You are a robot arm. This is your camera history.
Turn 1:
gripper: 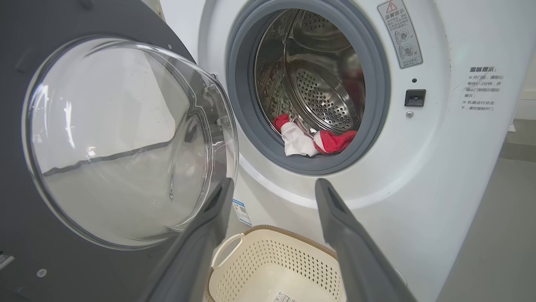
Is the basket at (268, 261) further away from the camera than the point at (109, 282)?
yes
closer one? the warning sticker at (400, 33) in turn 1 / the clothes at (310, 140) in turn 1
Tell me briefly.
The warning sticker is closer.
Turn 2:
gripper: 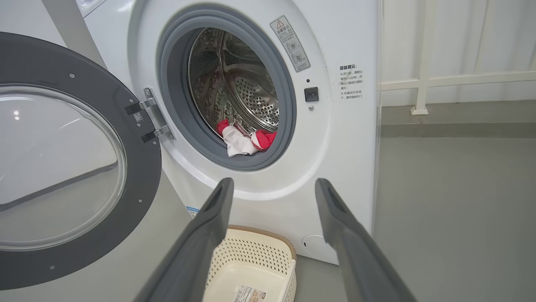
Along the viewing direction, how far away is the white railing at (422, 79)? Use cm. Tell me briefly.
82.1 cm or so.
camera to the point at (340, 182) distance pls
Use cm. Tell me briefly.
35.9 cm from the camera.
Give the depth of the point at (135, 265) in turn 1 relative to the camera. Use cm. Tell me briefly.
Roughly 22.7 cm from the viewpoint.
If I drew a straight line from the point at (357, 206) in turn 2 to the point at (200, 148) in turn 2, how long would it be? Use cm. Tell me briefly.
approx 36.5 cm
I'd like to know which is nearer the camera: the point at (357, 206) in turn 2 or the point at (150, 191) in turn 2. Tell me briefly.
The point at (357, 206) in turn 2.
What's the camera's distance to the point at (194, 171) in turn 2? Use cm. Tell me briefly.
The depth is 54.6 cm.
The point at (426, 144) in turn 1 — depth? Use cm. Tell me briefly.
Its depth is about 26.1 cm.
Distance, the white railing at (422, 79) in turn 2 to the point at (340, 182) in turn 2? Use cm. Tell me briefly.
Close to 77.3 cm.
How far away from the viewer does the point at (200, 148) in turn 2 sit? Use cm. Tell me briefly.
49.9 cm from the camera.
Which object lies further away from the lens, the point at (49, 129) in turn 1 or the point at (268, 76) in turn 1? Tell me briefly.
The point at (268, 76) in turn 1 lies farther out.
